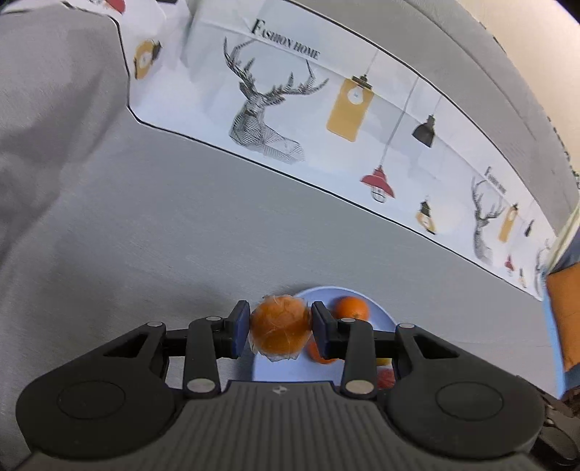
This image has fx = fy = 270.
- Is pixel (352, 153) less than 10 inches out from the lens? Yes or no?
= no
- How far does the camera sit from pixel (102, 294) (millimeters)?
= 201
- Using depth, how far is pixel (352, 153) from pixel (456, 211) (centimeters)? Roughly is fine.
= 32
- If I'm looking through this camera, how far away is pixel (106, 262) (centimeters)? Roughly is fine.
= 22
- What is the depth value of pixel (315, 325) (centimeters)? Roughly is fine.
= 13
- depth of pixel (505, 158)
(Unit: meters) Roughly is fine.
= 0.50
